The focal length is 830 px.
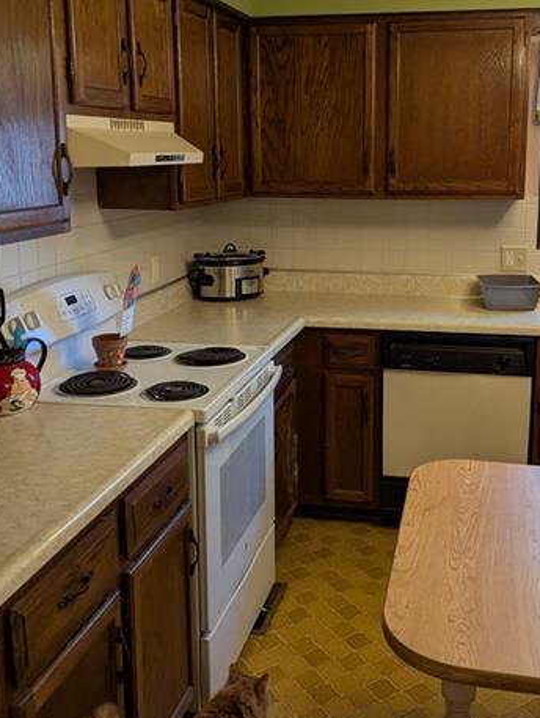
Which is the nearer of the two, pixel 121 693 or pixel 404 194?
pixel 121 693

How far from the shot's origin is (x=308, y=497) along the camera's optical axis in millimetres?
3698

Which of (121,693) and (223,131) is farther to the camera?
(223,131)

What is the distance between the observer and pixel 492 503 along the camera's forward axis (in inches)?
73.4

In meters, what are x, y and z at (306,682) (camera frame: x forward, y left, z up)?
(2.60, -0.12, -0.99)

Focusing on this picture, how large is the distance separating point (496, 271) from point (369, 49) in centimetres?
118

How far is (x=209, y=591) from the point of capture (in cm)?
236

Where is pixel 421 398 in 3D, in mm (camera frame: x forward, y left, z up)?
(3424, -632, -161)

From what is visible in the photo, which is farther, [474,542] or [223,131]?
[223,131]

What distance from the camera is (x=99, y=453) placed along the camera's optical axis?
191 cm

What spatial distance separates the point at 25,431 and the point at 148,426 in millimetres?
292

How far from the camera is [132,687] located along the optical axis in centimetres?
195

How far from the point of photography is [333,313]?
139 inches

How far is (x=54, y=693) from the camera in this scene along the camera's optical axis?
1620 millimetres

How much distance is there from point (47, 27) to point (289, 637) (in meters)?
2.02

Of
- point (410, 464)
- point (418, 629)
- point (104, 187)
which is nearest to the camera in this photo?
point (418, 629)

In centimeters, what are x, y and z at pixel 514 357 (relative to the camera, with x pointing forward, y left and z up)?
(328, -98, 1)

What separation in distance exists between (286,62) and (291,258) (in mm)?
944

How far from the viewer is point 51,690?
159 cm

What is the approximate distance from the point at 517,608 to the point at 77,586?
2.75 ft

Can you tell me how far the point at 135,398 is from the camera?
2.34m

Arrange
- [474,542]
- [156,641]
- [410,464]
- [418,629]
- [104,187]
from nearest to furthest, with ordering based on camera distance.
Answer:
[418,629], [474,542], [156,641], [104,187], [410,464]

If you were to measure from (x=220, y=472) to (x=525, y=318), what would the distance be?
1.64 metres
